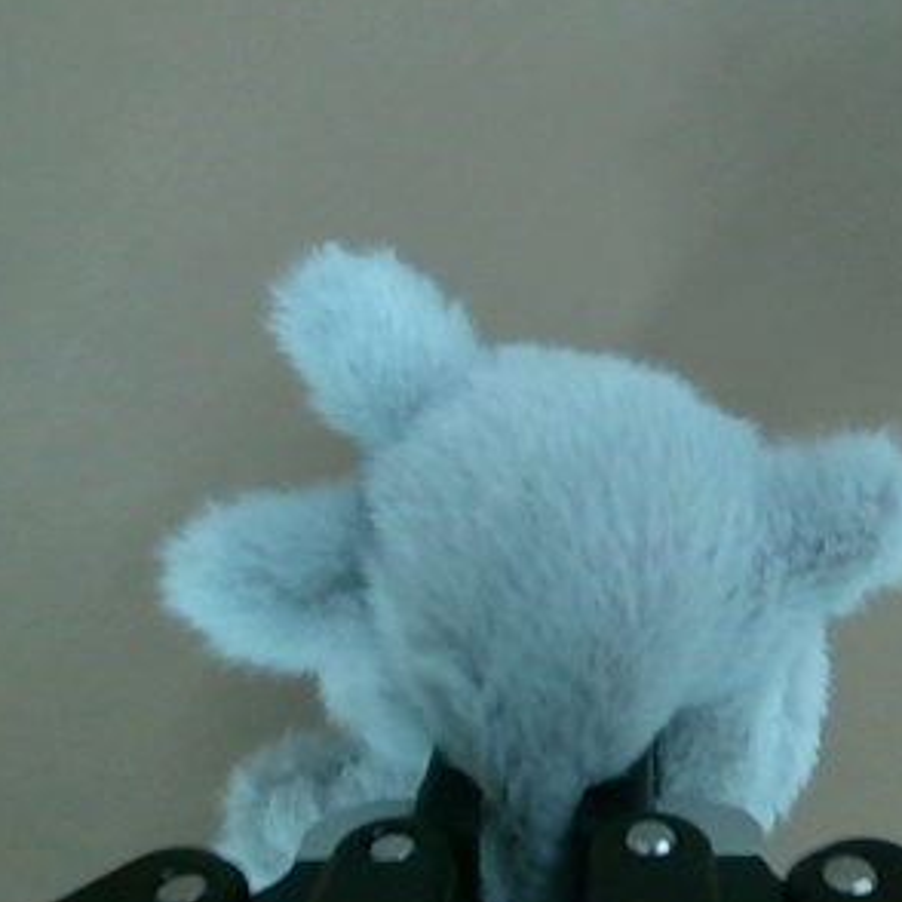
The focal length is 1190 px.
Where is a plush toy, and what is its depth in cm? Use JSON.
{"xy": [569, 569], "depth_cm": 13.0}
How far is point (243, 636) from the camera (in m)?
0.146
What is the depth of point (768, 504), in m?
0.146
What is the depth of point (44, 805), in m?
0.319
